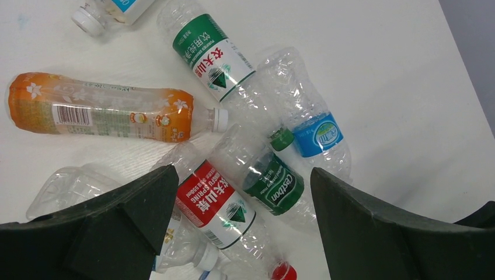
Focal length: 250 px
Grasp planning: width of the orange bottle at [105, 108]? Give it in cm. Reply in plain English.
Measured across, the orange bottle at [105, 108] comes to 5.6 cm.
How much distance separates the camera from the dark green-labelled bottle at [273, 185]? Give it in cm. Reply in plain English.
The z-distance from the camera to the dark green-labelled bottle at [273, 185] is 30.1 cm.
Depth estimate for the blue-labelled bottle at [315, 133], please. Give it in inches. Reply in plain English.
The camera sees the blue-labelled bottle at [315, 133] at a depth of 12.8 in.
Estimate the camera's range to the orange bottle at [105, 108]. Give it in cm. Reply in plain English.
Along the camera's viewing axis, the orange bottle at [105, 108] is 26.2 cm out.
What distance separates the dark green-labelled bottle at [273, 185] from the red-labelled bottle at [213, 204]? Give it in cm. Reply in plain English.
Measured point to point, the dark green-labelled bottle at [273, 185] and the red-labelled bottle at [213, 204] are 7.4 cm apart.
